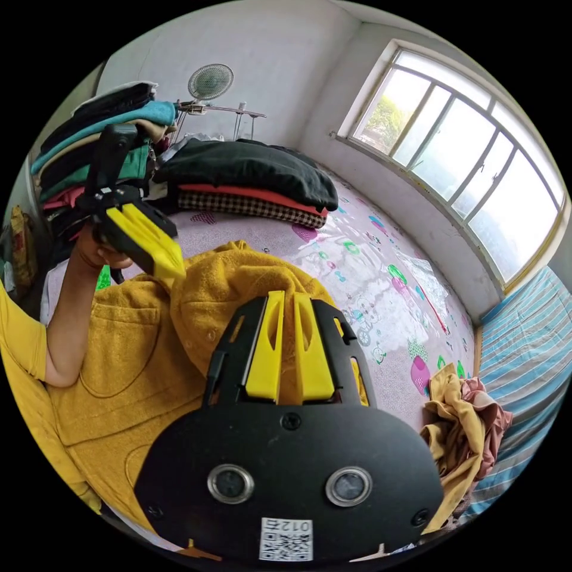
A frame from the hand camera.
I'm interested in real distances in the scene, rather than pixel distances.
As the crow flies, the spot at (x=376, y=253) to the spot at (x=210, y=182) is 30.6 in.
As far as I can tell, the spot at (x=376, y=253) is 29.9 in from the camera.
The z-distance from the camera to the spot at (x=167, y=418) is 7.1 in.
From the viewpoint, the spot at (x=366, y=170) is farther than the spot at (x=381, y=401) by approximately 38.8 in.
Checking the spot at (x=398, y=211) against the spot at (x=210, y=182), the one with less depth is the spot at (x=210, y=182).
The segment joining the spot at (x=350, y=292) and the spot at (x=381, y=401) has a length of 13.3 in.
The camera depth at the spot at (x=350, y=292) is 20.4 in.
